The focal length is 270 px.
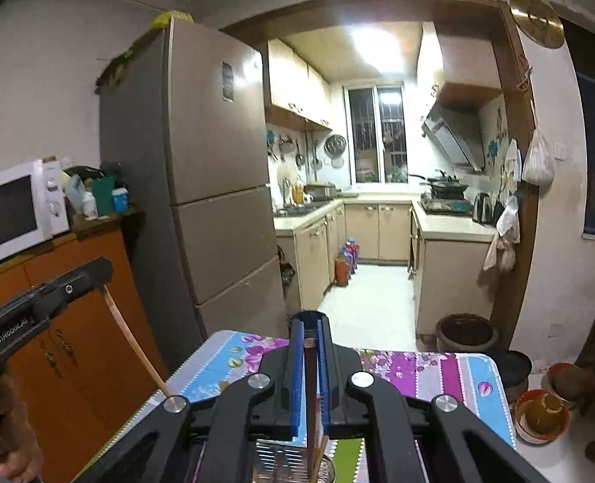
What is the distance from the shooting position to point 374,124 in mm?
3203

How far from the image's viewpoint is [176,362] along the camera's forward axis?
3.485 ft

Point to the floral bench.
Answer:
(440, 374)

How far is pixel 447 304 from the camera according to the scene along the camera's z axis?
4.902ft

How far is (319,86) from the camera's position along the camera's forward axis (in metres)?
2.719

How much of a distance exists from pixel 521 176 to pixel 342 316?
5.579ft

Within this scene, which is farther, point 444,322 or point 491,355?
point 444,322

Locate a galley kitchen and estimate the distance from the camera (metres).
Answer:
[375,219], 2.977 metres

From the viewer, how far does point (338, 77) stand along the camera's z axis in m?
2.929

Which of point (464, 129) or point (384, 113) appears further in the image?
point (384, 113)

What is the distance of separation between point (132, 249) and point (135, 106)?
587 millimetres

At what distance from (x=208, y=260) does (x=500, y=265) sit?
4.567ft

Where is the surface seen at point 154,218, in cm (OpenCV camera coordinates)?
(-51.7, -9.1, 87.8)

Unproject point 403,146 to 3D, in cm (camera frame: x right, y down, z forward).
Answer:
(135.8, -125.6, 317.9)

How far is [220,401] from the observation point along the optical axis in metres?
0.065

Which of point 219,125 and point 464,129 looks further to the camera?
point 464,129

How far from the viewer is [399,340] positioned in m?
1.735

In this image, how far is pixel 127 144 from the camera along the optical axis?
87.2 centimetres

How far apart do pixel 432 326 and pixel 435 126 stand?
1.769 m
